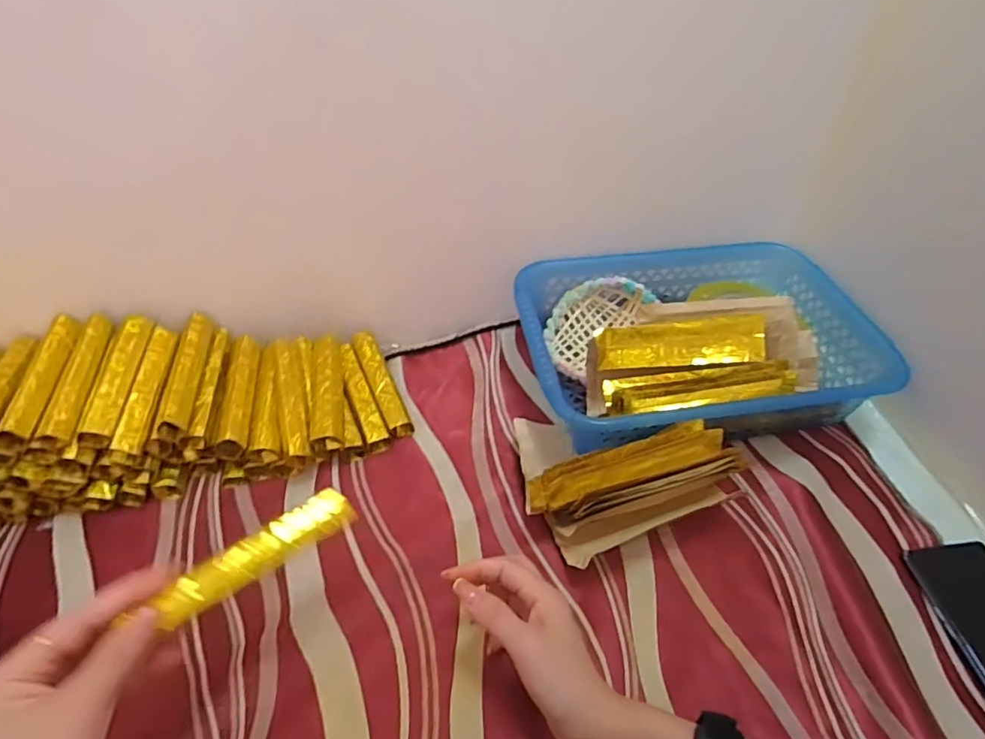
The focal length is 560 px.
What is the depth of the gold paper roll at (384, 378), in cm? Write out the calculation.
Edges: (359, 332), (404, 436)
Real size ≈ 11.6 cm
Apparent size = √((404 - 359)² + (436 - 332)²) = 113 px
Distance = focal length × real size / apparent size = 560 × 11.6 / 113 = 57.5 cm
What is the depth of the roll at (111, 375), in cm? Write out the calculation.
Edges: (139, 316), (88, 448)
Real size ≈ 12.1 cm
Apparent size = √((139 - 88)² + (448 - 316)²) = 142 px
Distance = focal length × real size / apparent size = 560 × 12.1 / 142 = 47.7 cm
